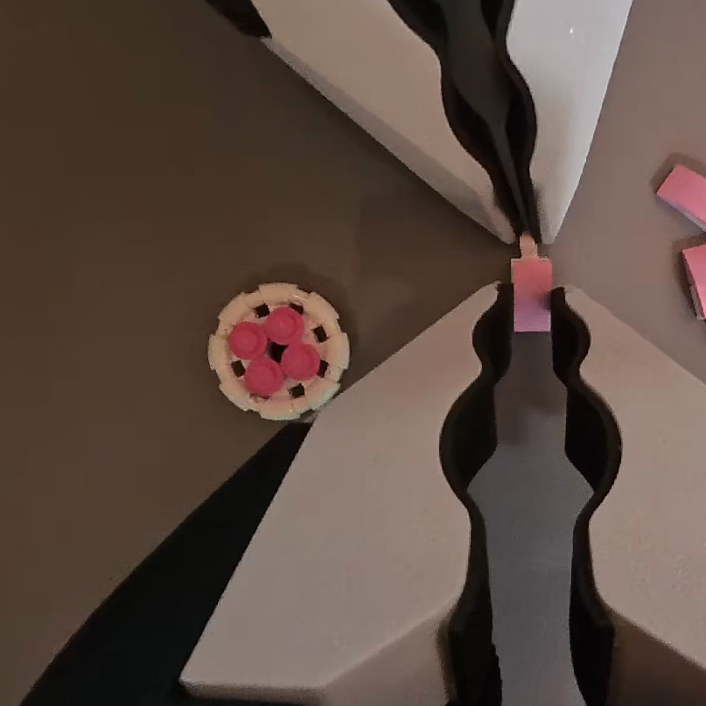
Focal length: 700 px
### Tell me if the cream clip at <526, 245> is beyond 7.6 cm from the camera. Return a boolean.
true

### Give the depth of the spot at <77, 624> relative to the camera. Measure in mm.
The depth is 174 mm.

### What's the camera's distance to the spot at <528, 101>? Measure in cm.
Roughly 11.5 cm from the viewpoint.

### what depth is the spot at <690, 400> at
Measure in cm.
The depth is 9.1 cm.

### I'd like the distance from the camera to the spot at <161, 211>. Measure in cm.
It's 16.8 cm away.

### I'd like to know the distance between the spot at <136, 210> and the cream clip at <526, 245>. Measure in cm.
I'd say 8.4 cm.

